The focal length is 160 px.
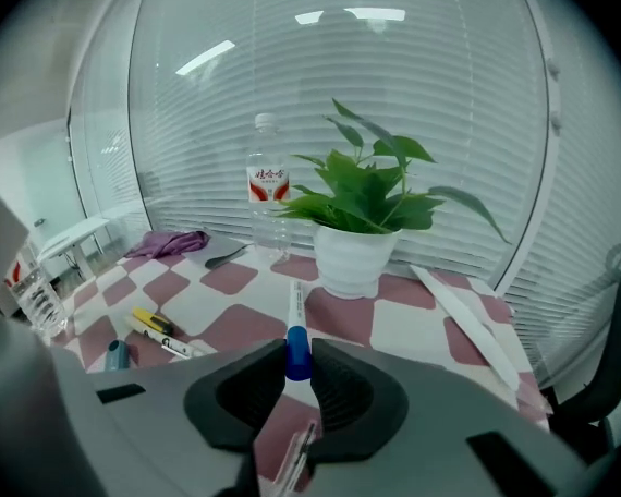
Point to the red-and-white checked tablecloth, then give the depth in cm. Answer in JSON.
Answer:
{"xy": [406, 325], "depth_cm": 16.8}

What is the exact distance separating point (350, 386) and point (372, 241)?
0.393 feet

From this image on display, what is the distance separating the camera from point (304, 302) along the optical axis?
20.2cm

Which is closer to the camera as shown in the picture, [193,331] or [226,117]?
[193,331]

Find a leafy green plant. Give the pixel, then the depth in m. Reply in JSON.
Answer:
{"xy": [360, 189], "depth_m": 0.145}

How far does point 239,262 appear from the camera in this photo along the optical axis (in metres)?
0.282

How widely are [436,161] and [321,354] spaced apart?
313mm

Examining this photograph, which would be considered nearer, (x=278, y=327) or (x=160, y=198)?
(x=278, y=327)

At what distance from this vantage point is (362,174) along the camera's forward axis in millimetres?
145

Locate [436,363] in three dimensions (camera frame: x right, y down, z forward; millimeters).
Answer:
(129, 113, 122)

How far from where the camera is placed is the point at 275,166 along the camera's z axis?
20.5 cm

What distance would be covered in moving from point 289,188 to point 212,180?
0.260m

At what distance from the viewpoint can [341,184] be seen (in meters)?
0.140

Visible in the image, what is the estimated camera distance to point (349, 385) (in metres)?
0.061

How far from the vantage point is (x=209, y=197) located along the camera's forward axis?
15.08 inches

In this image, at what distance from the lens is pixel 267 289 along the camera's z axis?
221mm

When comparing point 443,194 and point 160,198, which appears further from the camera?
point 160,198

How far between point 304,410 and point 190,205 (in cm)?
54.2

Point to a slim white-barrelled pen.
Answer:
(294, 307)

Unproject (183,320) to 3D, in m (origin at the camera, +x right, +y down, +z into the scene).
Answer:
(-0.155, 0.088, 0.158)
